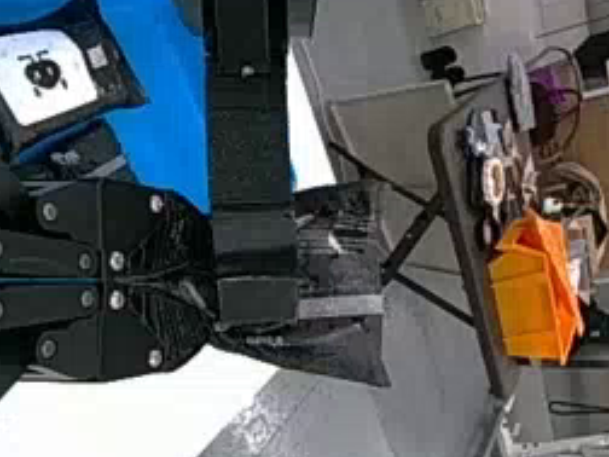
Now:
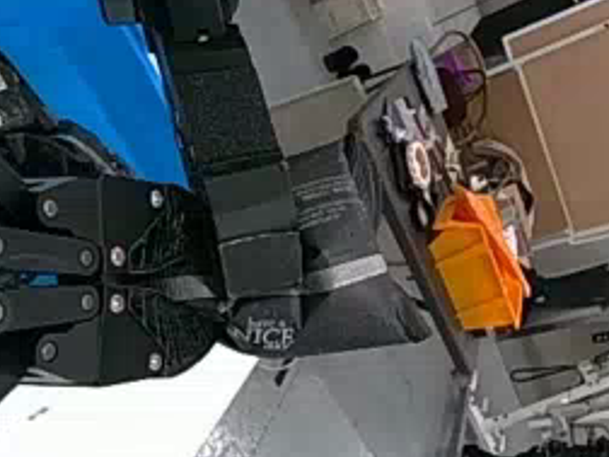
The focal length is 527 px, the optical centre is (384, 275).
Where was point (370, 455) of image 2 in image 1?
[391, 455]
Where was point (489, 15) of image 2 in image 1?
[597, 35]
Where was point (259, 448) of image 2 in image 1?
[286, 426]
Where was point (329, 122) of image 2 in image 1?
[415, 122]
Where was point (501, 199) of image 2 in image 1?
[572, 229]
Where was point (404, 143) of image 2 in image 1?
[483, 158]
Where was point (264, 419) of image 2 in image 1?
[296, 399]
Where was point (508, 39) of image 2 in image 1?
out of view
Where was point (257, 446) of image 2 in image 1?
[284, 423]
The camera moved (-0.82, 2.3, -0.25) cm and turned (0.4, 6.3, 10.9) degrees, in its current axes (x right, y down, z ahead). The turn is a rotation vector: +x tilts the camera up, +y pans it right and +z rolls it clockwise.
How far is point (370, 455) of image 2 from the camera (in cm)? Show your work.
In image 1: (391, 455)
Lens distortion: small
Without the rotation = (391, 455) rotated by (-0.4, -6.3, -10.9) degrees = (368, 460)
Shift in y = 460 − 455 = 5 px, too small to triangulate
Estimated depth ≈ 236.6 cm
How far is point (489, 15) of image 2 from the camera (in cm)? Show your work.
In image 1: (597, 35)
Lens distortion: small
Without the rotation = (597, 35) rotated by (-0.4, -6.3, -10.9) degrees = (486, 18)
Shift in x = 486 − 489 = -3 px, too small to triangulate
Estimated depth ≈ 395.6 cm
